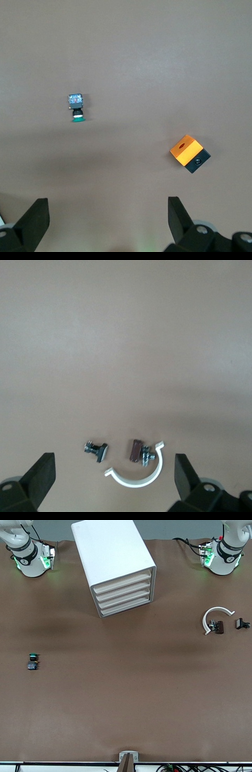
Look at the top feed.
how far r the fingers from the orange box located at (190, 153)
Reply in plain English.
Roughly 16.8 in.
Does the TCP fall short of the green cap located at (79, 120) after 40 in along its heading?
No
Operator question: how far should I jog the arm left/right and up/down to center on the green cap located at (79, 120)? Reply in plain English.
Translate 4.3 in left and 1.2 in up.
